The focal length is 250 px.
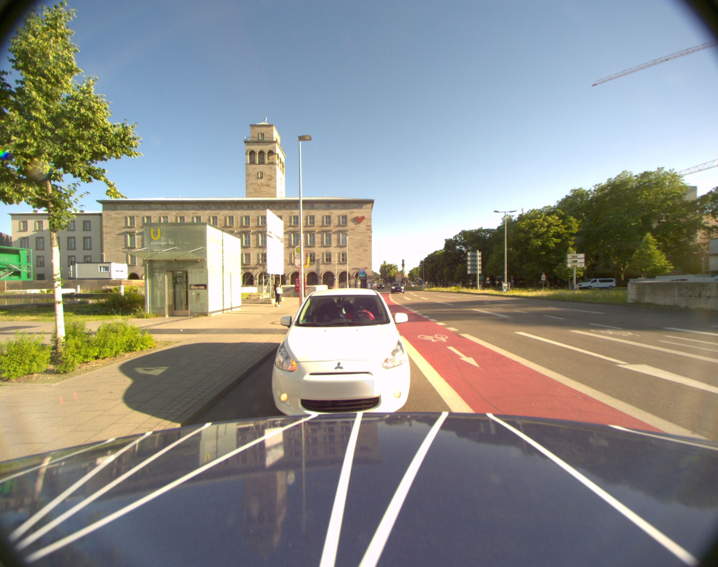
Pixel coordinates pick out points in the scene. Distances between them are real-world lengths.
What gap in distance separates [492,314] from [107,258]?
7551cm

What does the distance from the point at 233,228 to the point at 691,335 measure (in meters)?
62.6

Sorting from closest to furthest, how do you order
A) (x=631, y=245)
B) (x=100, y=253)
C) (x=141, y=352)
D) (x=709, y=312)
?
(x=141, y=352) → (x=709, y=312) → (x=631, y=245) → (x=100, y=253)

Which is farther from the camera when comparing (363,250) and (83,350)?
(363,250)

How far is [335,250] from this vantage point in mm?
55960

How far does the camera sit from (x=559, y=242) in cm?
5435

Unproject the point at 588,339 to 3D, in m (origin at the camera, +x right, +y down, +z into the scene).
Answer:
(6.13, 1.42, 6.77)

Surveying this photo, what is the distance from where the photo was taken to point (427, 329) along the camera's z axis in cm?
881

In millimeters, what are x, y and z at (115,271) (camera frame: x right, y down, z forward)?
(-43529, -2649, 44764)

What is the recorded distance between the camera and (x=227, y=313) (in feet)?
42.7

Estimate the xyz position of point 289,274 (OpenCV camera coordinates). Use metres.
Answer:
(-15.79, -2.66, 55.87)

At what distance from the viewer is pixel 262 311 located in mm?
14327

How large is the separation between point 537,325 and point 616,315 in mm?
4810

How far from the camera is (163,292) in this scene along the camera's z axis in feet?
37.0

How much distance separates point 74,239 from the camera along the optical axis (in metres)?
58.5

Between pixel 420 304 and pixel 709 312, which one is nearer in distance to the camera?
pixel 709 312

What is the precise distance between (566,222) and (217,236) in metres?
64.2

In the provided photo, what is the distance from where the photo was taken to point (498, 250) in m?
56.9

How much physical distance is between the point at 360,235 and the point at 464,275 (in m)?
35.4

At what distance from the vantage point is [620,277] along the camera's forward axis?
60.4 metres

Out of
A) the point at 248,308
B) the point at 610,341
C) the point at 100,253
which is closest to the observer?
the point at 610,341

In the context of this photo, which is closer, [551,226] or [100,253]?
[551,226]

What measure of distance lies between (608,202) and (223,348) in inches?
3108
